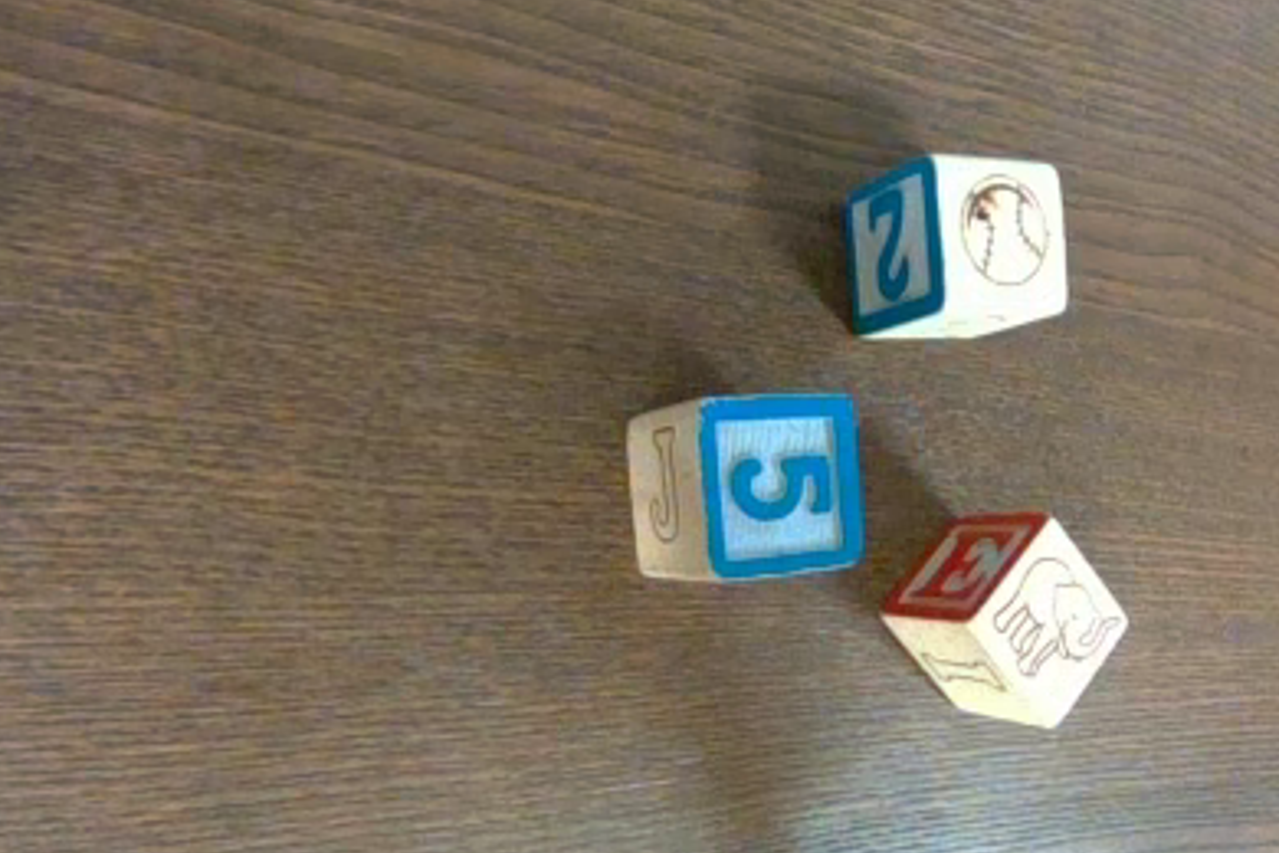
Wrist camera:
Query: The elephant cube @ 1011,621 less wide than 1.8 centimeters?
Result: no
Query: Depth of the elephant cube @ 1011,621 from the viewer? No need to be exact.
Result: about 20 centimeters
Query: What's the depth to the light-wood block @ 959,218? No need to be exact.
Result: about 20 centimeters
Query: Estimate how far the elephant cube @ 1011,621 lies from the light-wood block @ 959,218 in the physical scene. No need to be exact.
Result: about 8 centimeters
